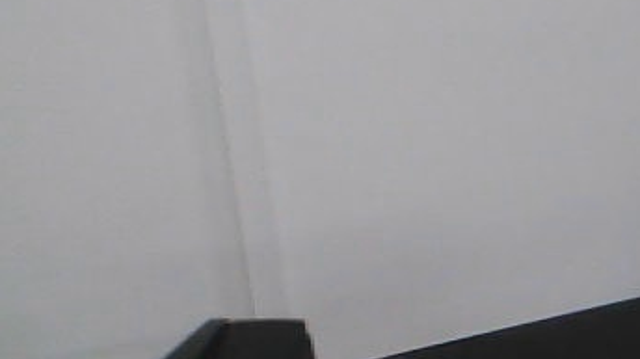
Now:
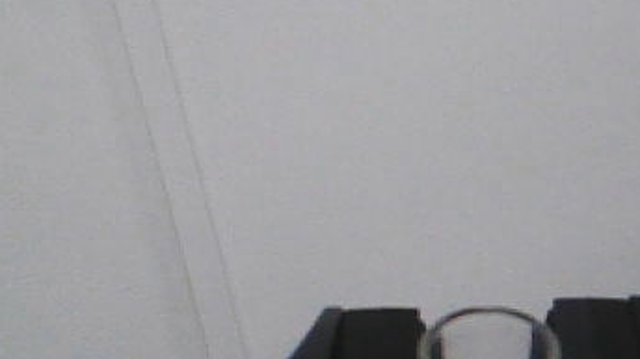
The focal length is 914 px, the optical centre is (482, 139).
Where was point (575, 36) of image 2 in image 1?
out of view
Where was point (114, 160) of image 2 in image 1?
out of view
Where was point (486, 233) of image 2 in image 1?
[503, 86]
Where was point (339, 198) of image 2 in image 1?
[364, 34]
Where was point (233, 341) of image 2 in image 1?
[251, 160]
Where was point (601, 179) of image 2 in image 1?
[622, 46]
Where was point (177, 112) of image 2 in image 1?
out of view
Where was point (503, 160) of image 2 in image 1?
[527, 16]
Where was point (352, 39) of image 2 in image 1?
out of view
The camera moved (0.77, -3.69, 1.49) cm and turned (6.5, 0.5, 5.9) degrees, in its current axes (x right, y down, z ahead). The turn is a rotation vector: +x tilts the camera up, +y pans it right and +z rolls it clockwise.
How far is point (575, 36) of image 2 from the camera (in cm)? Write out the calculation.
Match in image 1: out of view, so can't triangulate
Estimated depth ≈ 75.3 cm
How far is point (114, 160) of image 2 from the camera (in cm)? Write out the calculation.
Match in image 1: out of view, so can't triangulate
Estimated depth ≈ 64.9 cm
